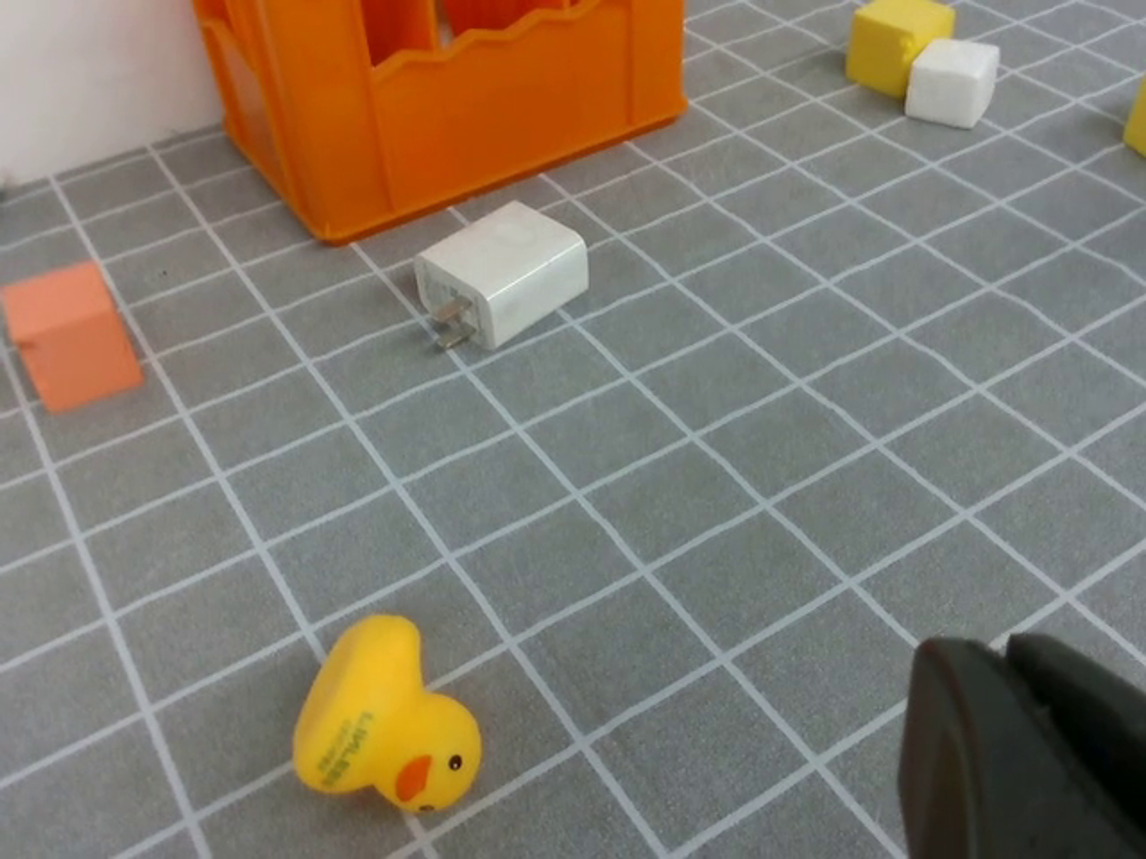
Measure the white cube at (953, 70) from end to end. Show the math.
Real span: about 4.0 cm
Endpoints: (945, 123), (959, 40)
Span in pixels = sqrt((959 - 945)^2 + (123 - 40)^2) = 84 px
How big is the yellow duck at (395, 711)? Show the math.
Real span: about 4.4 cm
Endpoints: (308, 693), (478, 729)
Span in pixels = sqrt((478 - 308)^2 + (729 - 693)^2) = 174 px
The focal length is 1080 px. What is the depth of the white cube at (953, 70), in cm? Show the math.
Depth = focal length * real span / span in pixels = 1080 * 4.0 / 84 = 51.4 cm
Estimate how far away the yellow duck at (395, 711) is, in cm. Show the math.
Depth = focal length * real span / span in pixels = 1080 * 4.4 / 174 = 27.3 cm
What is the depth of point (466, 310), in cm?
41.8
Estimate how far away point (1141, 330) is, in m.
0.412
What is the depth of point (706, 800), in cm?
28.4
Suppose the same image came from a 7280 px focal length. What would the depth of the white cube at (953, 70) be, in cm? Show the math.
Depth = focal length * real span / span in pixels = 7280 * 4.0 / 84 = 346.7 cm
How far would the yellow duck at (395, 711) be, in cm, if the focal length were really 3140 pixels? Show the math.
Depth = focal length * real span / span in pixels = 3140 * 4.4 / 174 = 79.4 cm
